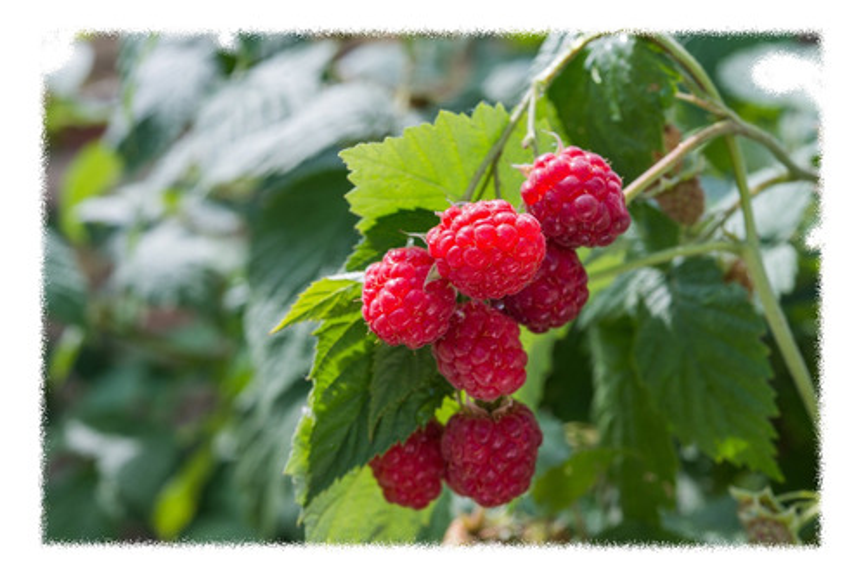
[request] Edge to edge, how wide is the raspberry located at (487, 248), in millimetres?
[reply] around 20 mm
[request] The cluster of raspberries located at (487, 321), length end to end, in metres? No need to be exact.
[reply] around 0.07 m
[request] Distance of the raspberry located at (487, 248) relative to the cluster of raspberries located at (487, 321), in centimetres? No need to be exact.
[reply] around 2 cm
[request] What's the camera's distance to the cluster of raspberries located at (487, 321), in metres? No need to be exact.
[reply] around 0.25 m
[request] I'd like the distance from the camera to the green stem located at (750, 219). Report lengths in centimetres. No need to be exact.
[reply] around 29 cm
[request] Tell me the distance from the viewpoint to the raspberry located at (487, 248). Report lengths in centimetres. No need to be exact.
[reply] around 23 cm
